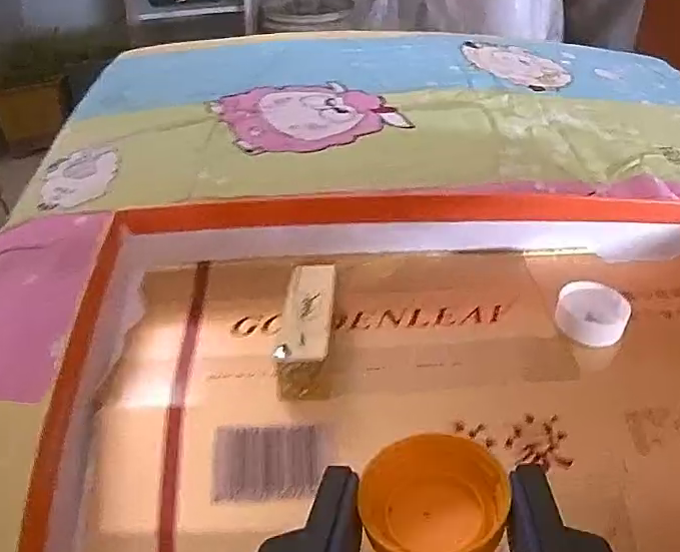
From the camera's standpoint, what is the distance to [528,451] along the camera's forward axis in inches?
7.72

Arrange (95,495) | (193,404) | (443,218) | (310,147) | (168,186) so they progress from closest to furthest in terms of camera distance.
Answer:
(95,495)
(193,404)
(443,218)
(168,186)
(310,147)

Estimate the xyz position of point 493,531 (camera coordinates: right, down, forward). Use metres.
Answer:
(0.028, 0.049, 0.108)

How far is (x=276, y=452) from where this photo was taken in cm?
19.9

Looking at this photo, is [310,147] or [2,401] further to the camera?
[310,147]

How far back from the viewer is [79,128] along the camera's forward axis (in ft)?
1.327

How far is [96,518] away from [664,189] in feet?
1.131

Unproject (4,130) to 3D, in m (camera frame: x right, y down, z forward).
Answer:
(-1.033, -0.450, 1.642)

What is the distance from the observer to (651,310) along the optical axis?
0.250m

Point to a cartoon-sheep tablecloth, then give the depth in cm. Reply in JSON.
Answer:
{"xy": [444, 106], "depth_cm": 41.1}

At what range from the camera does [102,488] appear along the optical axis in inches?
7.46

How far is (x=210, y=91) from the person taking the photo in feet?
1.441

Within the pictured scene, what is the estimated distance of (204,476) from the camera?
0.192 meters

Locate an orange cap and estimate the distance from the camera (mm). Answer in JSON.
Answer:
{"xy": [434, 504], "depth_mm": 117}

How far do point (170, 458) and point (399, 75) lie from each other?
34.9cm

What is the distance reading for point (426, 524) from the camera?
11.5 centimetres

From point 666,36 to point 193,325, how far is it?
3.165 ft

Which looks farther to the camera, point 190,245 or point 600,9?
point 600,9
